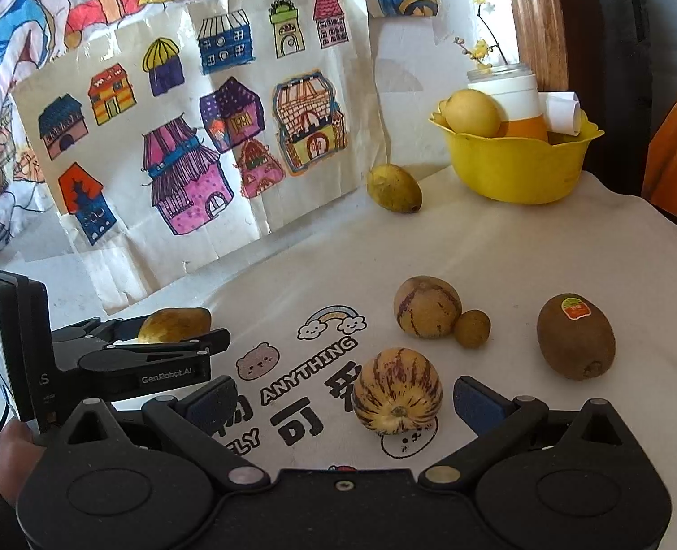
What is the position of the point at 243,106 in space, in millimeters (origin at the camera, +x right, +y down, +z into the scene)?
(-93, -165, 290)

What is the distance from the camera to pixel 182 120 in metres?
0.267

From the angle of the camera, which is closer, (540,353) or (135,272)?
(540,353)

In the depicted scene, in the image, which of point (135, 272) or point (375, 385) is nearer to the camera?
point (375, 385)

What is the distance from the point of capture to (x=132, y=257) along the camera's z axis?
0.956 ft

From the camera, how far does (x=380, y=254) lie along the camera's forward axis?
344mm

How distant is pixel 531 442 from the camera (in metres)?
0.069

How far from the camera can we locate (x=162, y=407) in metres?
0.078

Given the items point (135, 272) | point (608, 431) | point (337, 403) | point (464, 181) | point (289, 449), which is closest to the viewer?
point (608, 431)

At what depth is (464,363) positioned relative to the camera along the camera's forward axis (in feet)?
0.732

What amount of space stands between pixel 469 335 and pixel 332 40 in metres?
0.325

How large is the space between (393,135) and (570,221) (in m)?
0.242

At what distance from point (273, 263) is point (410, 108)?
267 millimetres

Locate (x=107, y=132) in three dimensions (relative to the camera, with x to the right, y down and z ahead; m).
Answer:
(-0.207, -0.133, 0.230)

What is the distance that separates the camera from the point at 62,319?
0.902 feet

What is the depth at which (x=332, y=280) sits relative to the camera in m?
0.330

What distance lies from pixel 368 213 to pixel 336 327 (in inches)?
7.19

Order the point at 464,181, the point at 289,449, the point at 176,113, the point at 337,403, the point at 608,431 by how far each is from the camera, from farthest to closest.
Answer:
the point at 464,181 → the point at 176,113 → the point at 337,403 → the point at 289,449 → the point at 608,431

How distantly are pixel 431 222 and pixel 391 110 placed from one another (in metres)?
0.155

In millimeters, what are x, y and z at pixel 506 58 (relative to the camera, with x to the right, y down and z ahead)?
(241, -323, 371)

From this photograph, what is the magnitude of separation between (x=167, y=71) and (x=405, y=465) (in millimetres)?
363

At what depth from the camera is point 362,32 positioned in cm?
31.2

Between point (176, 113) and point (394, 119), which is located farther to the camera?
point (394, 119)
